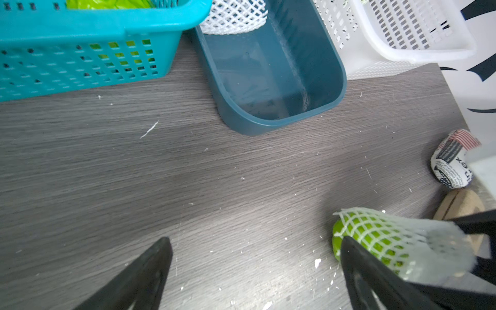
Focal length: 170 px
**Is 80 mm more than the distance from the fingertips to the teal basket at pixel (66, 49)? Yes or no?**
No.

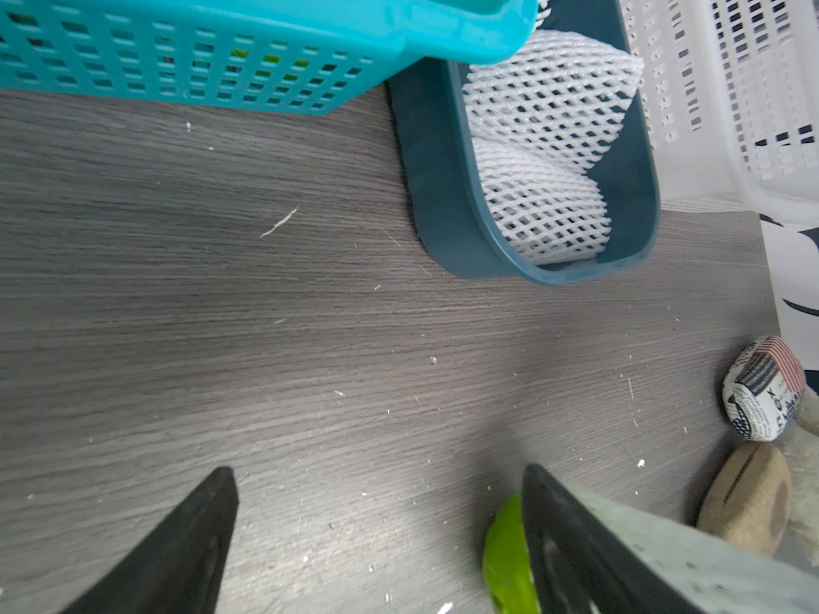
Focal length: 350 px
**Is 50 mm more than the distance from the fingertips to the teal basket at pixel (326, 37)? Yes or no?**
No.

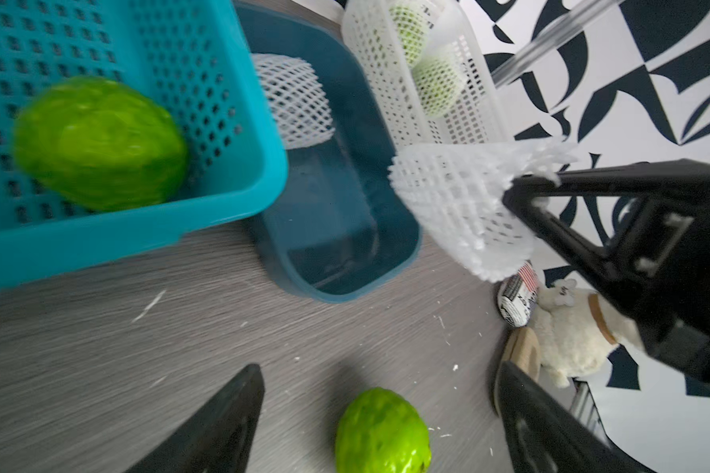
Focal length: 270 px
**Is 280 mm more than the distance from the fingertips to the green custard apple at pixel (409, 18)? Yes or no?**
No.

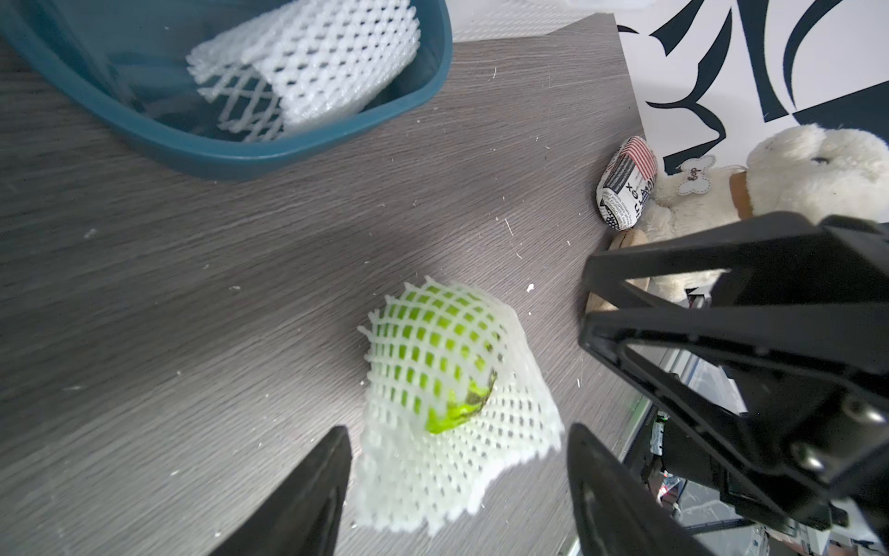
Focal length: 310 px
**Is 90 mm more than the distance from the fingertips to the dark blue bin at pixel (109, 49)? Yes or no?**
No.

